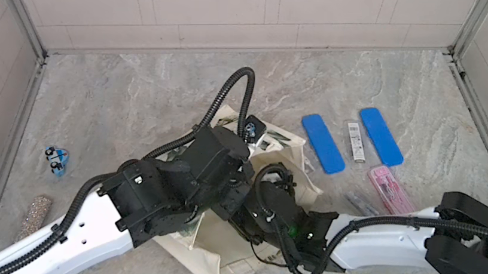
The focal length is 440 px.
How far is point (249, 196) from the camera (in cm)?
61.2
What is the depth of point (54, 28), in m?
1.185
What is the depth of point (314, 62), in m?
1.193
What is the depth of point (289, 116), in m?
1.071
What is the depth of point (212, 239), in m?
0.830
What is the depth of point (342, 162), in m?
0.981
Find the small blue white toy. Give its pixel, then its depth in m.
(59, 159), 0.970 m
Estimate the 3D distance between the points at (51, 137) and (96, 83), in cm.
17.9
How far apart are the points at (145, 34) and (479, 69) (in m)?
0.888
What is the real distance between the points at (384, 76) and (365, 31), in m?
0.142
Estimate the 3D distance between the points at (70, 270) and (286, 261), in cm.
32.9
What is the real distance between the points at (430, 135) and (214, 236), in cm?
56.9
